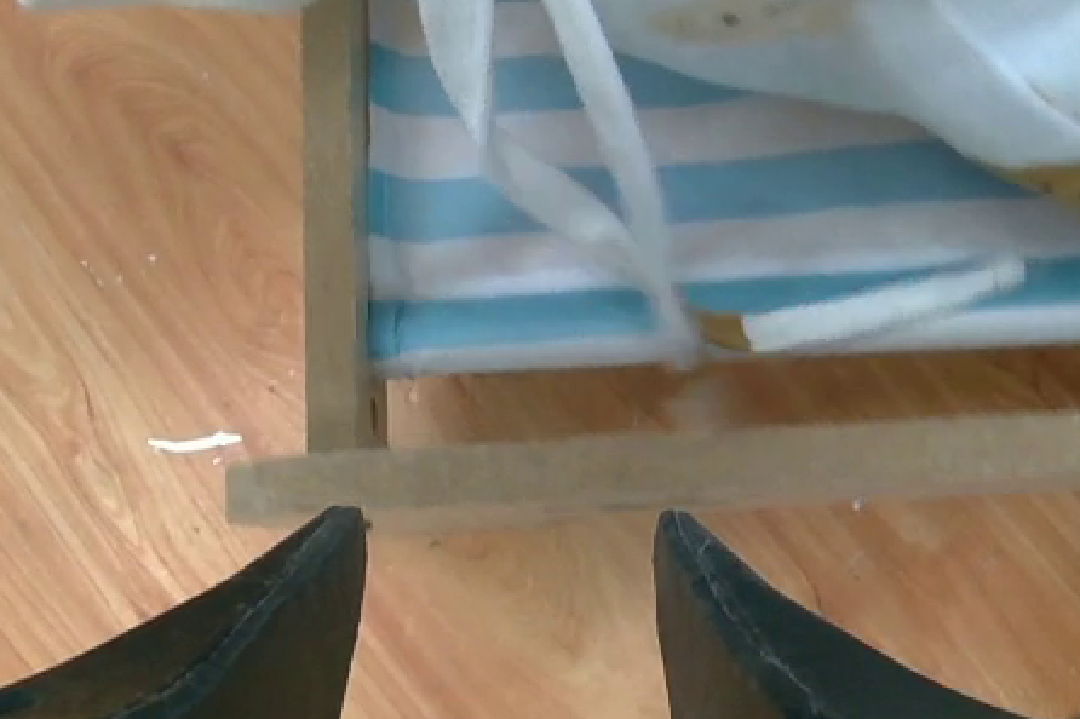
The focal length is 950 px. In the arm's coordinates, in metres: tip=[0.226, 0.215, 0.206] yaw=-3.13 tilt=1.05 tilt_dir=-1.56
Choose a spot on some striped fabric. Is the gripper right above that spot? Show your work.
Striped fabric: at (800, 199)
Where the gripper would land: (524, 563)
Gap right in the image: about 0.076 m
Gap up in the image: about 0.098 m
Image right, in the arm's axes = (cos(yaw), sin(yaw)) = (cos(-3.13), sin(-3.13)) = (-1.000, -0.012)
Image up, in the arm's axes = (-sin(yaw), cos(yaw)) = (0.012, -1.000)
Move = gap right * image right + gap up * image up = 0.076 * (-1.000, -0.012) + 0.098 * (0.012, -1.000) = (-0.075, -0.099) m
Target = tip + move = (0.226, 0.215) + (-0.075, -0.099) = (0.151, 0.116) m
Distance to move = sqrt((-0.075)^2 + (-0.099)^2) = 0.124 m
Lined up (within 0.02 m)? 0.124 >= 0.02, so no
